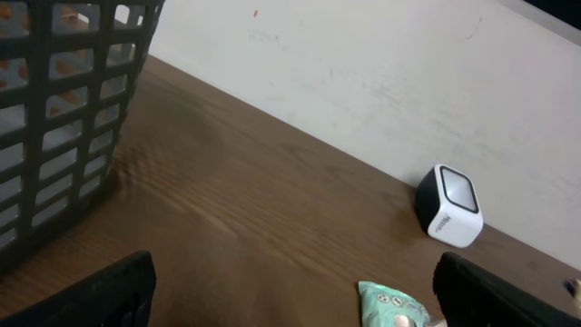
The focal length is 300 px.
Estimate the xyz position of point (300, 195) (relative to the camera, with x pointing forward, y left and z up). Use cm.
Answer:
(42.8, -1.2, -4.6)

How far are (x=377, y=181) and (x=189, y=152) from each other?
1.167 ft

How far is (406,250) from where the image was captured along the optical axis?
433mm

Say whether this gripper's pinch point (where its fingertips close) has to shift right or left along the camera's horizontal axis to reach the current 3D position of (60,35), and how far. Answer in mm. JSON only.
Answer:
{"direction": "left", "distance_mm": 100}

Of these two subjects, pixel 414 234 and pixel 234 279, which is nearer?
pixel 234 279

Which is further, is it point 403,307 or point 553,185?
point 553,185

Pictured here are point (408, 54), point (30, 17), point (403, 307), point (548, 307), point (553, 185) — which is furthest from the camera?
point (553, 185)

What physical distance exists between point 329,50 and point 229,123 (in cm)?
22.6

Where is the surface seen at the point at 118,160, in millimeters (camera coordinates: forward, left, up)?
(331, 197, 4)

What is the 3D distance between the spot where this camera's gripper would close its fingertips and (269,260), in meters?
0.23

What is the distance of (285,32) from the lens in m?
0.54

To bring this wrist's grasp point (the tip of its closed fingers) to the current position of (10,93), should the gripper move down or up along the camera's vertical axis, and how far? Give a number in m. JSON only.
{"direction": "up", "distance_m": 0.063}

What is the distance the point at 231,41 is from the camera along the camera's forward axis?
56.5cm

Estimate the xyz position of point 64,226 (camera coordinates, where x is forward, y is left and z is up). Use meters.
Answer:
(0.235, 0.184, -0.051)

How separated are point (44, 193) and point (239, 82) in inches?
18.02

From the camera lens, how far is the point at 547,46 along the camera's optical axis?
0.48 meters

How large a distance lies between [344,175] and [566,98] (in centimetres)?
40.7

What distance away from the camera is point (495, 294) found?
6.8 centimetres

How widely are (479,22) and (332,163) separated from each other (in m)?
0.34

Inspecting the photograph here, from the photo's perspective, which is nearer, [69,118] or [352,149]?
[69,118]

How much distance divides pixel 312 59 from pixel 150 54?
1.099ft

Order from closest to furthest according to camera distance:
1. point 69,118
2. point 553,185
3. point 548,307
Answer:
point 548,307 < point 69,118 < point 553,185

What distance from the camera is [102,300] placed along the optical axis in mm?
74

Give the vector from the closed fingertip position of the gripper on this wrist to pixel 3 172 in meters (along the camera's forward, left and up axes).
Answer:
(0.048, 0.141, 0.030)

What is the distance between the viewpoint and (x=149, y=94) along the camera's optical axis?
1.553 feet

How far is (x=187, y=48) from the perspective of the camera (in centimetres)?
58.5

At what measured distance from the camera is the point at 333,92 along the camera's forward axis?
573 millimetres
